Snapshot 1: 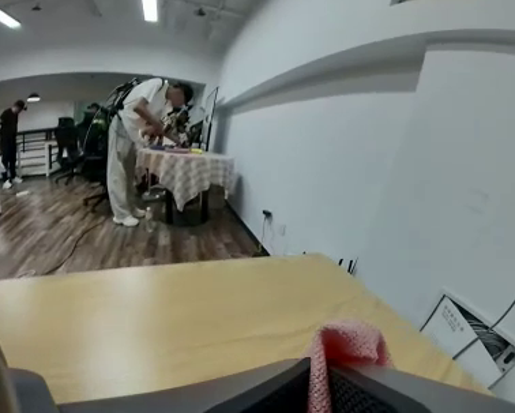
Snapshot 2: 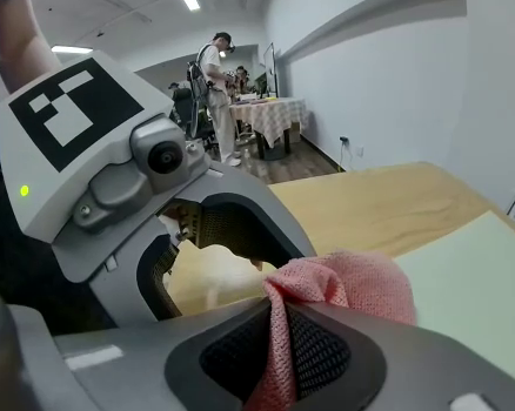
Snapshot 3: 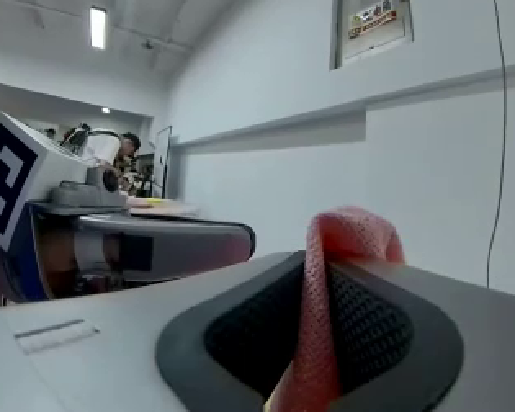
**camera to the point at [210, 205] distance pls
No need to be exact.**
271cm

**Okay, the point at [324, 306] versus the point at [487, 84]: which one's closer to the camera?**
the point at [324, 306]

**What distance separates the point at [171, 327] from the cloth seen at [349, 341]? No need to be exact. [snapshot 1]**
20cm

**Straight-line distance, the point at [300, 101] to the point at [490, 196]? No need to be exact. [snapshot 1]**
134cm

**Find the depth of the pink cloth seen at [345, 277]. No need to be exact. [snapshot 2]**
11cm

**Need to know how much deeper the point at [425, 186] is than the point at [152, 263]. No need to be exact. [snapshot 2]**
19cm

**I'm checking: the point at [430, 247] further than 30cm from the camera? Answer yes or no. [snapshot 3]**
yes

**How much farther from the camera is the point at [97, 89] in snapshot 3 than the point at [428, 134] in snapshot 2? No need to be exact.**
334cm

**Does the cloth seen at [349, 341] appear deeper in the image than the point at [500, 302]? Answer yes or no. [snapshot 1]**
no

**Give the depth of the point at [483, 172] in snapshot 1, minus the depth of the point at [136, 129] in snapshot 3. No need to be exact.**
-448cm

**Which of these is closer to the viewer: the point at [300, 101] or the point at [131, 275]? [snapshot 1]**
the point at [131, 275]

